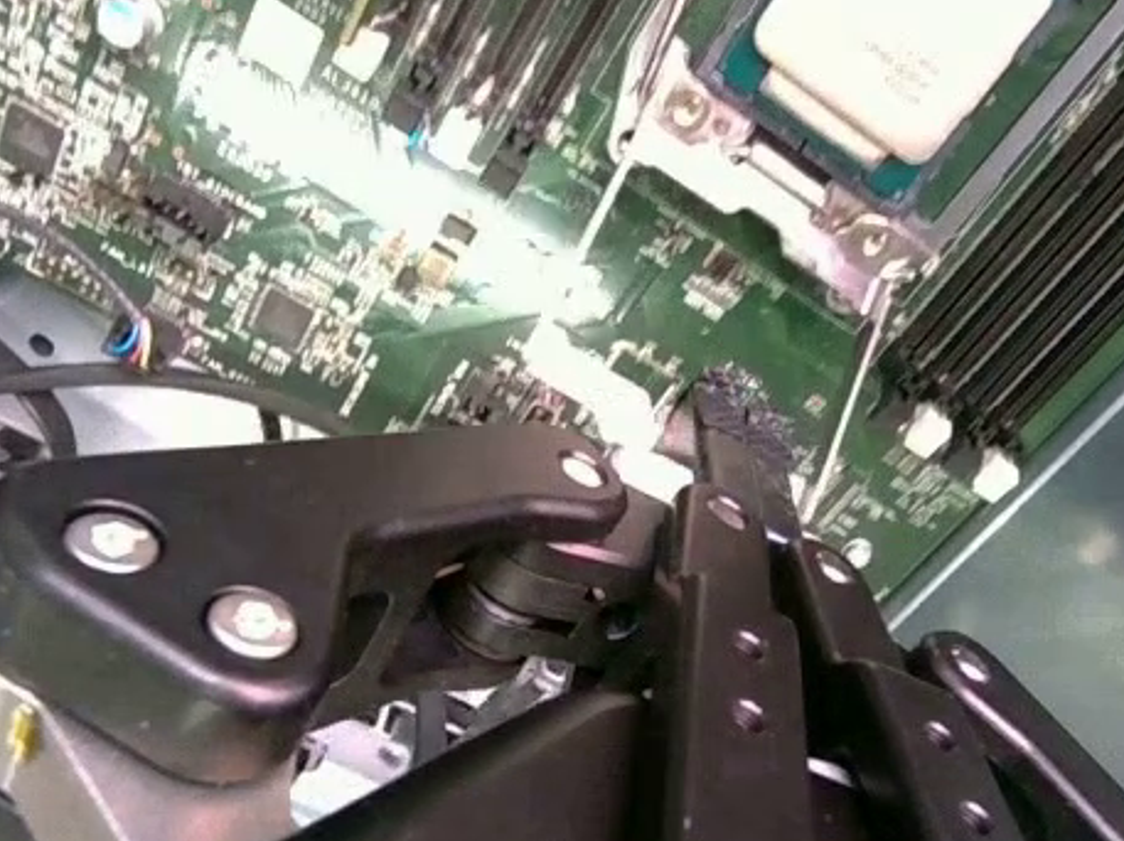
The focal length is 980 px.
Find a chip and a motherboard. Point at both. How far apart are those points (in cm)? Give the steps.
Chip: at (30, 141), depth ≈ 19.6 cm
Motherboard: at (416, 180), depth ≈ 20.0 cm
Offset in the image plane ≈ 7.8 cm
Depth offset = 20.0 - 19.6 = 0.4 cm
Total distance = sqrt(offset in the image plane^2 + depth offset^2) = sqrt(7.8^2 + 0.4^2) = 7.8 cm
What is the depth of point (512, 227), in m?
0.205
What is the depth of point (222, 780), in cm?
7.0
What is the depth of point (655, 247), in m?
0.207
